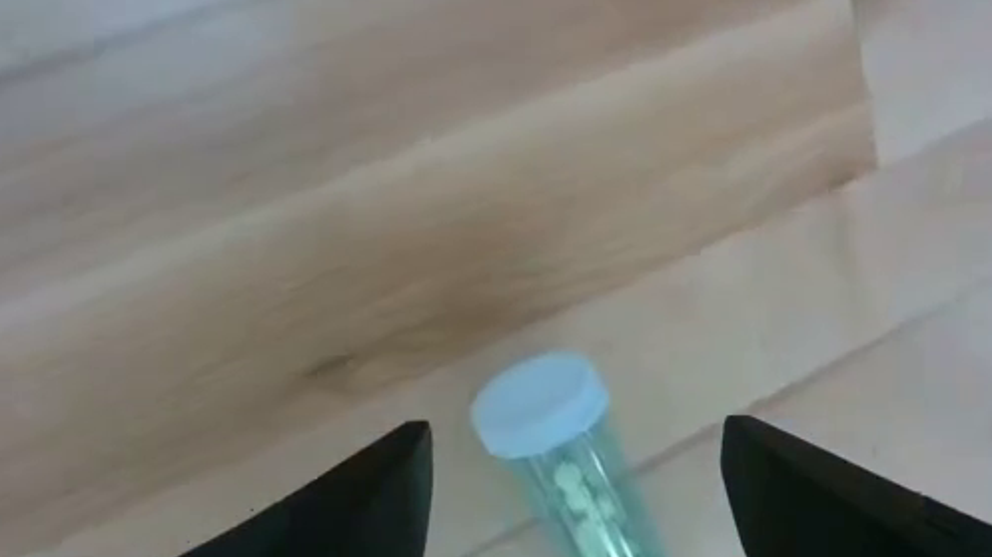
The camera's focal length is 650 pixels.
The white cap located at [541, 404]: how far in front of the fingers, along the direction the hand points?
0.036 metres
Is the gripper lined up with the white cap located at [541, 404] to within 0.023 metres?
yes
